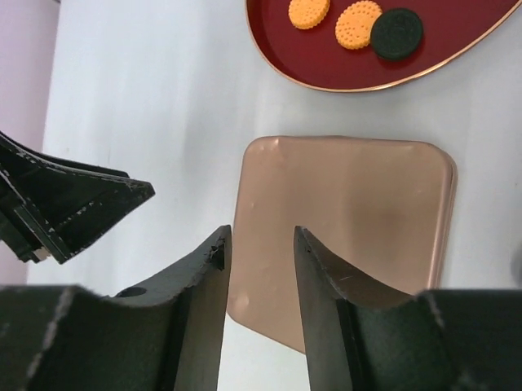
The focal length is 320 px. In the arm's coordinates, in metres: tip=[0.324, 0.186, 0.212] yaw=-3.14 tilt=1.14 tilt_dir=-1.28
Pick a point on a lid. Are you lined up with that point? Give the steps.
Lid: at (351, 212)
Going straight down, the gripper lands at: (346, 240)
Error right in the image: about 0.005 m
Error up in the image: about 0.022 m
Image right, in the arm's axes = (cos(yaw), sin(yaw)) = (cos(-3.14), sin(-3.14)) = (-1.000, -0.002)
Image up, in the arm's axes = (-sin(yaw), cos(yaw)) = (0.002, -1.000)
Move = error right * image right + error up * image up = 0.005 * (-1.000, -0.002) + 0.022 * (0.002, -1.000) = (-0.005, -0.022) m
Goal = tip + move = (0.324, 0.186) + (-0.005, -0.022) = (0.319, 0.164) m
Distance to move = sqrt((-0.005)^2 + (-0.022)^2) = 0.023 m
Lined up (within 0.02 m)? 0.023 >= 0.02, so no
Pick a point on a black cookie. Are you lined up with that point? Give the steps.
Black cookie: at (396, 32)
Going straight down, the gripper lands at: (346, 240)
Error right in the image: about 0.045 m
Error up in the image: about 0.190 m
Image right, in the arm's axes = (cos(yaw), sin(yaw)) = (cos(-3.14), sin(-3.14)) = (-1.000, -0.002)
Image up, in the arm's axes = (-sin(yaw), cos(yaw)) = (0.002, -1.000)
Move = error right * image right + error up * image up = 0.045 * (-1.000, -0.002) + 0.190 * (0.002, -1.000) = (-0.045, -0.190) m
Goal = tip + move = (0.324, 0.186) + (-0.045, -0.190) = (0.279, -0.004) m
Distance to move = sqrt((-0.045)^2 + (-0.190)^2) = 0.195 m
Lined up (within 0.02 m)? 0.195 >= 0.02, so no
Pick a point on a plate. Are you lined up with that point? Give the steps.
Plate: at (326, 69)
Going straight down, the gripper lands at: (346, 240)
Error right in the image: about -0.030 m
Error up in the image: about 0.185 m
Image right, in the arm's axes = (cos(yaw), sin(yaw)) = (cos(-3.14), sin(-3.14)) = (-1.000, -0.002)
Image up, in the arm's axes = (-sin(yaw), cos(yaw)) = (0.002, -1.000)
Move = error right * image right + error up * image up = -0.030 * (-1.000, -0.002) + 0.185 * (0.002, -1.000) = (0.030, -0.185) m
Goal = tip + move = (0.324, 0.186) + (0.030, -0.185) = (0.354, 0.001) m
Distance to move = sqrt(0.030^2 + (-0.185)^2) = 0.187 m
Lined up (within 0.02 m)? 0.187 >= 0.02, so no
